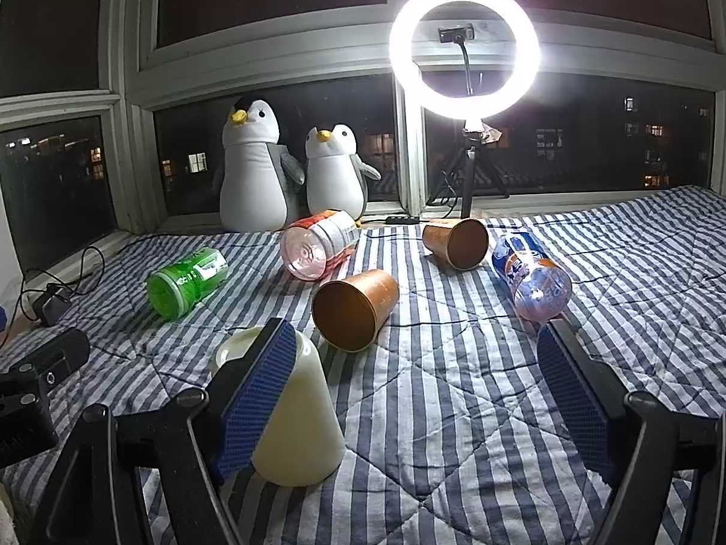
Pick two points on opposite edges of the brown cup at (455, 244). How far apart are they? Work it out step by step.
Physical size ≈ 7.3 cm
Endpoints: (454, 219), (457, 269)
Apparent size = √((457 − 454)² + (269 − 219)²) = 50 px
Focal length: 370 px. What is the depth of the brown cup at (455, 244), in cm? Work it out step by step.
Depth = focal length × physical size / apparent size = 370 × 7.3 / 50 = 54.0 cm
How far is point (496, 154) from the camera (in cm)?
84.3
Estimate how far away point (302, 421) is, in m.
0.193
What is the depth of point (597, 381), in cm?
8.0
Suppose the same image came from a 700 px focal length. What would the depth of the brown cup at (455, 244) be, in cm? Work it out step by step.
Depth = focal length × physical size / apparent size = 700 × 7.3 / 50 = 102.2 cm
